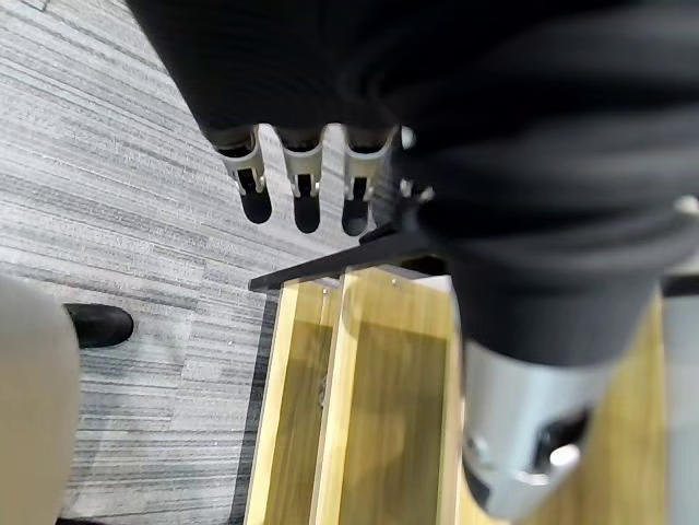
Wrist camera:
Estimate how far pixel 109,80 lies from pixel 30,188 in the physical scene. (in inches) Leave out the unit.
8.8
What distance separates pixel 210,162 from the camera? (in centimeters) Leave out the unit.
65.8
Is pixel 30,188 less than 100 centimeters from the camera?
yes
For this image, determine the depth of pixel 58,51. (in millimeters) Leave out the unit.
529
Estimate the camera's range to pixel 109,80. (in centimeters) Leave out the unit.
57.0
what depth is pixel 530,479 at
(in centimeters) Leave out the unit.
6.6
